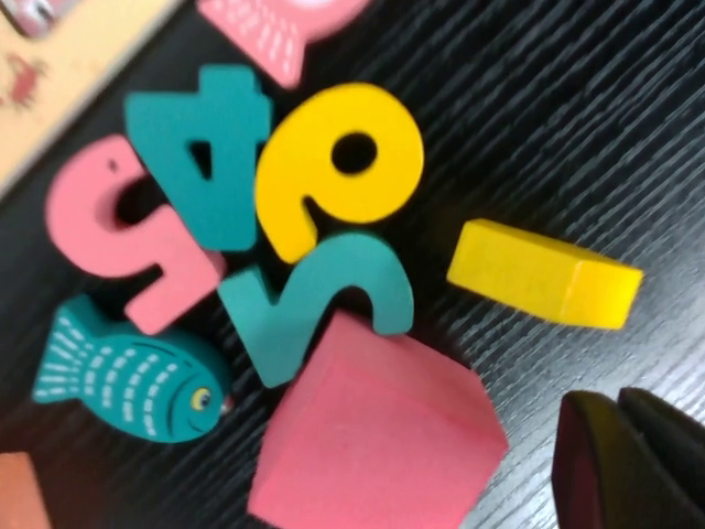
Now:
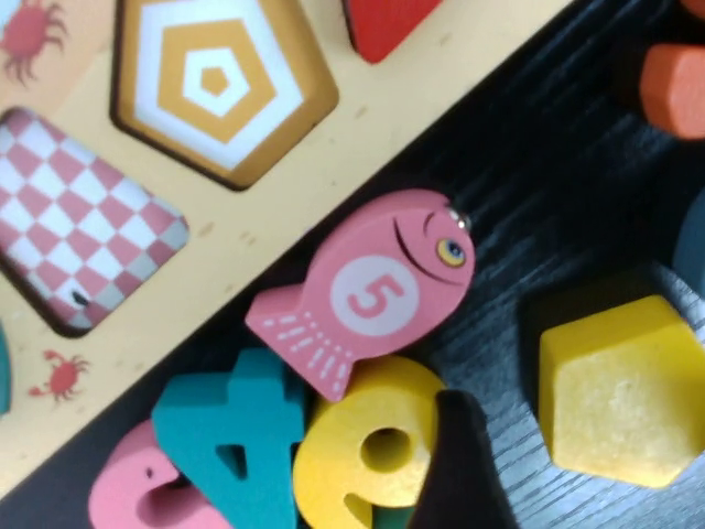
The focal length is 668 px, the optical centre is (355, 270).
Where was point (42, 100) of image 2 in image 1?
out of view
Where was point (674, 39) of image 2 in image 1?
out of view
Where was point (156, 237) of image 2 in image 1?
out of view
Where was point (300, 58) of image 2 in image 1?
out of view
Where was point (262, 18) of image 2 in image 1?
out of view
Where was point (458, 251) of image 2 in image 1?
out of view
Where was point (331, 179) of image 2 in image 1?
out of view
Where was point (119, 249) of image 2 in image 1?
out of view
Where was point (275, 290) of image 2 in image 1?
out of view
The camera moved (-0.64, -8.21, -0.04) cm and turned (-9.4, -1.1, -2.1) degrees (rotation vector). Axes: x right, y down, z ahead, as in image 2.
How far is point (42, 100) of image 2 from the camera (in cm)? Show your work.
Same point in image 1: out of view, so can't triangulate
Estimated depth ≈ 10.8 cm
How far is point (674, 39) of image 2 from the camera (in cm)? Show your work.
Same point in image 1: out of view, so can't triangulate
Estimated depth ≈ 10.8 cm
